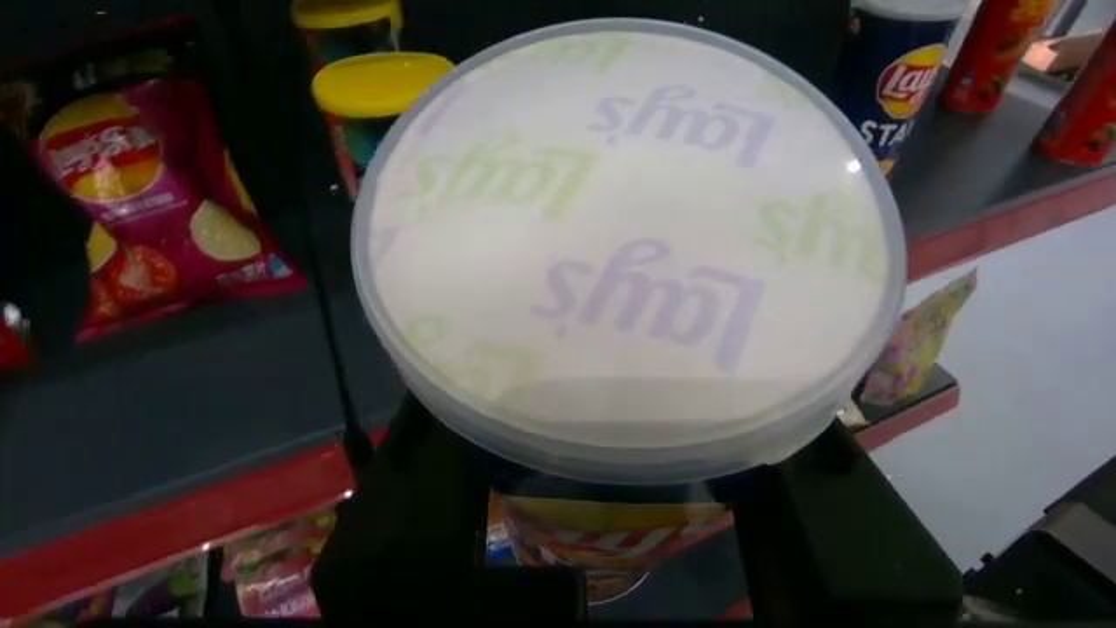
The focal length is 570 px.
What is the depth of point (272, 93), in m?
0.494
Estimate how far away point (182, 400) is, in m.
0.391
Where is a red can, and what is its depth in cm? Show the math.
Location: (989, 53)
Endpoints: (969, 35), (1017, 64)
Apparent size = √((1017 - 969)² + (64 - 35)²) = 56 px
Actual size ≈ 6.6 cm
Depth = focal length · actual size / apparent size = 570 · 6.6 / 56 = 67.2 cm
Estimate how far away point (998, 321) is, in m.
1.822
